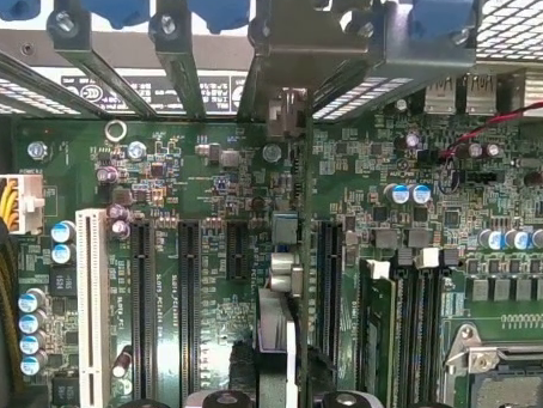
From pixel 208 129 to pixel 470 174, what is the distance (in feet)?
0.39

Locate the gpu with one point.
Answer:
[278,326]

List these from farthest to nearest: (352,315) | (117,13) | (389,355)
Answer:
(352,315)
(389,355)
(117,13)

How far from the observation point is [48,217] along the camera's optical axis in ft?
0.65

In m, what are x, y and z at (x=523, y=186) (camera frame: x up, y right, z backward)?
(0.008, 0.116, -0.220)

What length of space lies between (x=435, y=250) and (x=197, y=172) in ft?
0.35

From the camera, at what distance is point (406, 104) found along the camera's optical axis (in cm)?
20.2

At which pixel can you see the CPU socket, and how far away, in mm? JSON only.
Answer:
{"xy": [525, 367], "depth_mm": 223}

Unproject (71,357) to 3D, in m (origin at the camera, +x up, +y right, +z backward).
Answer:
(-0.067, -0.088, -0.200)

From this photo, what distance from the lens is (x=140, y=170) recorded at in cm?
20.1

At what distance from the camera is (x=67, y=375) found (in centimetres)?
20.0

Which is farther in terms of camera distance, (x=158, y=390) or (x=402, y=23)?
(x=158, y=390)

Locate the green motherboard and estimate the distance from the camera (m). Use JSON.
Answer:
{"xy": [208, 176], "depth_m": 0.204}

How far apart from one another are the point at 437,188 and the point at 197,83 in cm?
13.1

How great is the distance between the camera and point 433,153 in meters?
0.21

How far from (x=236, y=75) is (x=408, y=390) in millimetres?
161

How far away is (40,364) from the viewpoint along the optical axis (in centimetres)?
19.4

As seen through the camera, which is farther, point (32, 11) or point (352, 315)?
point (352, 315)

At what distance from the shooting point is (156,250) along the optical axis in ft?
0.67

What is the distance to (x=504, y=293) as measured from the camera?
0.22 m
